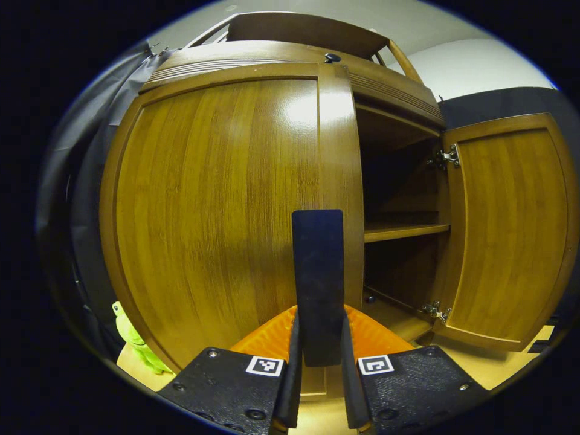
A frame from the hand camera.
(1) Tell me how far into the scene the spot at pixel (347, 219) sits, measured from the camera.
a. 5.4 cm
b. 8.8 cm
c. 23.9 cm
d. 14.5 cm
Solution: d
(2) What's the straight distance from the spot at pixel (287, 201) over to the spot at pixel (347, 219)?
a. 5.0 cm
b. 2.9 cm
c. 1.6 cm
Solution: a
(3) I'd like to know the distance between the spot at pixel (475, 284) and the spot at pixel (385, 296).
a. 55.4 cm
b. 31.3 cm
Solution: b
